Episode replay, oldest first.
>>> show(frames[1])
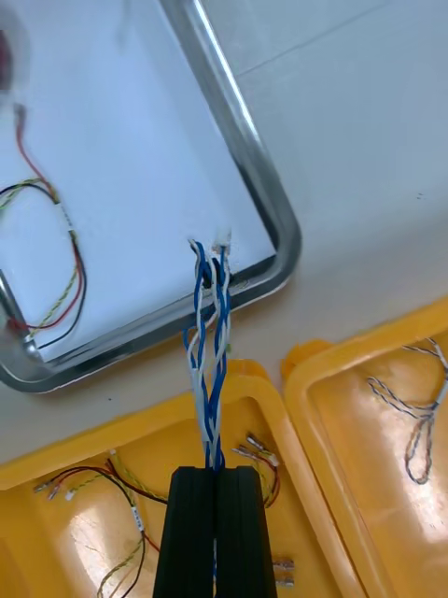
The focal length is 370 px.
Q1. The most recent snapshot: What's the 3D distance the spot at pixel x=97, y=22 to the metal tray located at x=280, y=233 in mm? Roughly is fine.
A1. 213 mm.

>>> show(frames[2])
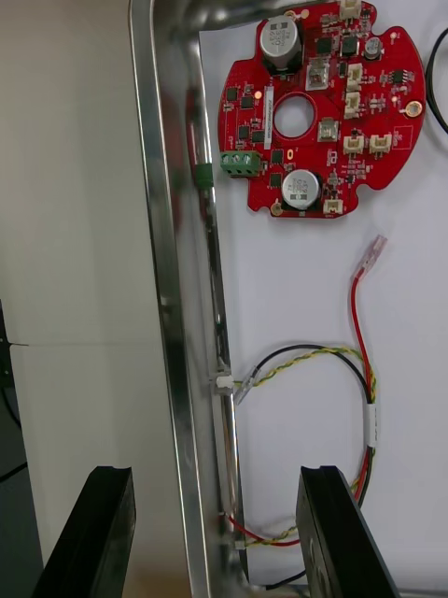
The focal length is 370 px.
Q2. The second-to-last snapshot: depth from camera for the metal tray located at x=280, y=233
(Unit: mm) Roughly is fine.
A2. 270 mm.

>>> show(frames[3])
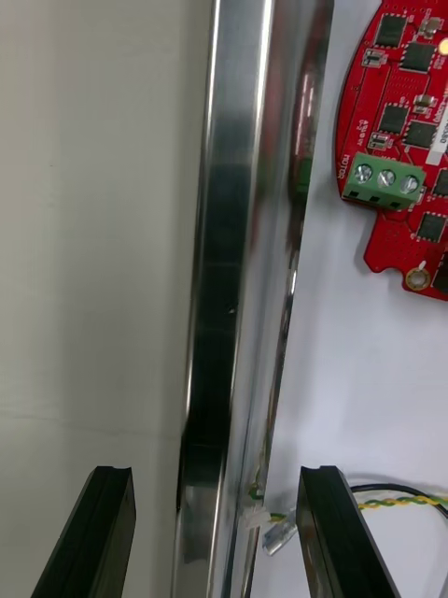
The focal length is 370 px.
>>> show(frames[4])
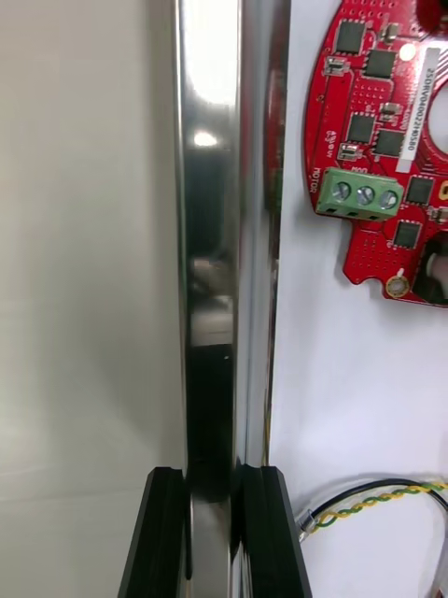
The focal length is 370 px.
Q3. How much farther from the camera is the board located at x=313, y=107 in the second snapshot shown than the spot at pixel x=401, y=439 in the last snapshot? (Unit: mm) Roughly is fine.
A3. 40 mm.

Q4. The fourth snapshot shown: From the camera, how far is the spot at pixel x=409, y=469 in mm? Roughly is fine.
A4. 130 mm.

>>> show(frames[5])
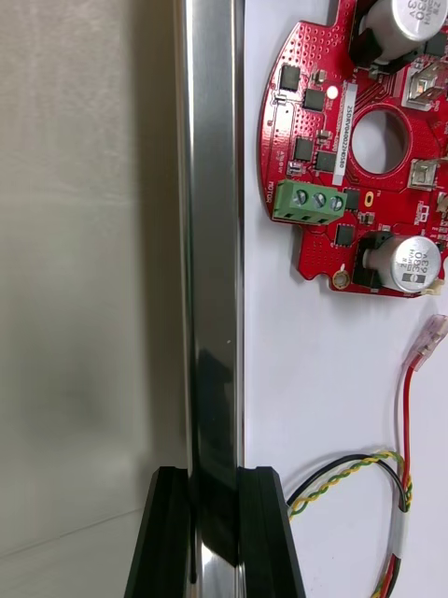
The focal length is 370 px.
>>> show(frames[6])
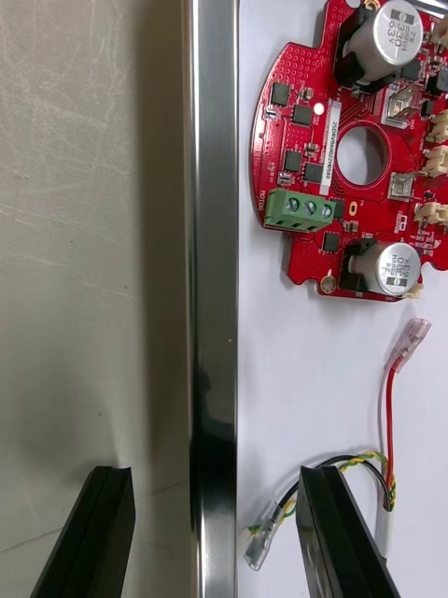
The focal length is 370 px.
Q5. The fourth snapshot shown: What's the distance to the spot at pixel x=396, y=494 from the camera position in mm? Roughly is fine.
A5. 132 mm.

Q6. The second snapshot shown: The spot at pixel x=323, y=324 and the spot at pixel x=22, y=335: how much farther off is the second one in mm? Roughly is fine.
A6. 34 mm.

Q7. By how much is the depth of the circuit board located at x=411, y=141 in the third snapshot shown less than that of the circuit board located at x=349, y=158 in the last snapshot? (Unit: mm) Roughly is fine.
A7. 30 mm.

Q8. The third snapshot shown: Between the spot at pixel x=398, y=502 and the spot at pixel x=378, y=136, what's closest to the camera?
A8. The spot at pixel x=378, y=136.

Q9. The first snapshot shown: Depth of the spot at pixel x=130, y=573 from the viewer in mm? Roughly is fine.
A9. 329 mm.

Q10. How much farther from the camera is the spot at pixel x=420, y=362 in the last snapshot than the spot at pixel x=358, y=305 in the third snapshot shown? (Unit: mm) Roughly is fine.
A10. 41 mm.

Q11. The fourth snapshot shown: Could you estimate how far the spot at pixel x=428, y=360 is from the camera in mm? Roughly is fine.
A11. 116 mm.

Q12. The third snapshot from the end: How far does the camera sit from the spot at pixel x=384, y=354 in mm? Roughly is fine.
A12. 114 mm.

